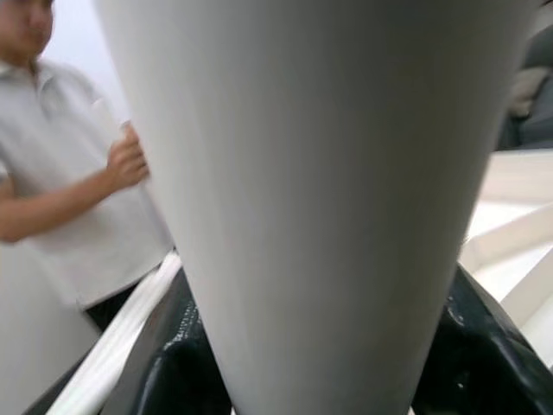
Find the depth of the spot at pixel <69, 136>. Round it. Its depth is about 35 inches.
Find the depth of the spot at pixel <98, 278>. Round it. Its depth is about 35 inches.
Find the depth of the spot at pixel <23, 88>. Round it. Its depth is about 33 inches.
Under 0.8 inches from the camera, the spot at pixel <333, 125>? no
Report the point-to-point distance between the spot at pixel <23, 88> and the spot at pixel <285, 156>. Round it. That's roughly 41 inches.
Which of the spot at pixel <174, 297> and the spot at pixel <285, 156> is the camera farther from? The spot at pixel <174, 297> is further away.
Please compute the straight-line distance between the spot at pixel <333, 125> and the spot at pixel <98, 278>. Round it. ~39 inches
